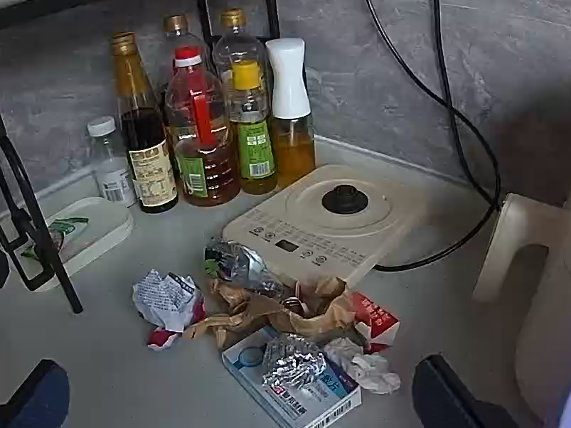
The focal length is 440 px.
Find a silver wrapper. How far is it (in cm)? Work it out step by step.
Position in the image: (296, 362)
Edges: (263, 361), (324, 361)
Size in pixels = 324 - 263 = 61 px
Physical size ≈ 4.8 cm
Depth = focal length · physical size / size in pixels = 440 · 4.8 / 61 = 34.6 cm
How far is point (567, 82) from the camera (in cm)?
32.9
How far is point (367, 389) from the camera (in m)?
0.338
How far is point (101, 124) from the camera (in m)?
0.577
